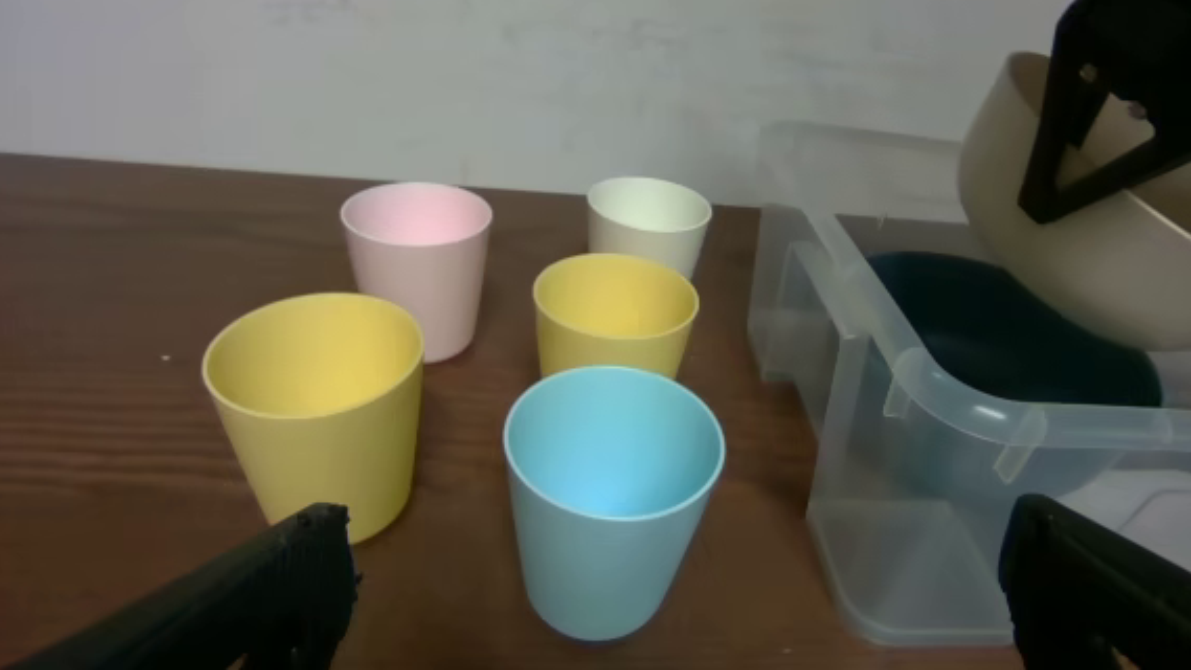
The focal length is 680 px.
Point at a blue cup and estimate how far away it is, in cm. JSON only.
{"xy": [614, 438], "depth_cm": 27.6}
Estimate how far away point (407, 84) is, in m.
0.543
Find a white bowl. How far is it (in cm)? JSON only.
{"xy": [1183, 262], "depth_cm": 23.9}
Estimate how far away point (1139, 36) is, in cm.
20.1
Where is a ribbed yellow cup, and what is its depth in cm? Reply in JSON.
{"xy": [312, 365], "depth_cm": 29.2}
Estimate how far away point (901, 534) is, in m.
0.237
